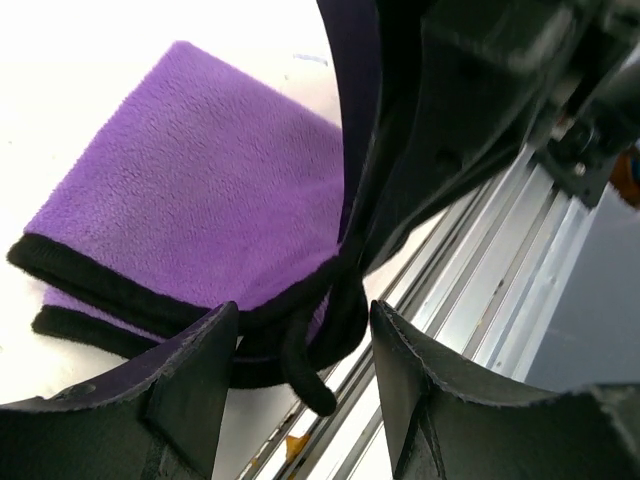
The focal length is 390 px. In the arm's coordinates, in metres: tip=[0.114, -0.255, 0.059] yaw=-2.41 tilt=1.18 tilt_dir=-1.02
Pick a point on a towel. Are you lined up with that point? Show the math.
Towel: at (198, 204)
Spot straight below the gripper: (304, 307)
Error right in the image ≈ -0.039 m
Error up in the image ≈ 0.049 m
Image right, in the arm's axes = (cos(yaw), sin(yaw)) = (cos(-2.41), sin(-2.41)) = (-0.744, -0.668)
Image up, in the arm's axes = (-sin(yaw), cos(yaw)) = (0.668, -0.744)
Move = error right * image right + error up * image up = -0.039 * (-0.744, -0.668) + 0.049 * (0.668, -0.744) = (0.062, -0.010) m
Goal = tip + move = (0.114, -0.255) + (0.062, -0.010) = (0.176, -0.265) m
Length of the move = sqrt(0.062^2 + (-0.010)^2) = 0.063 m
Lined up (within 0.02 m)? 0.063 >= 0.02, so no
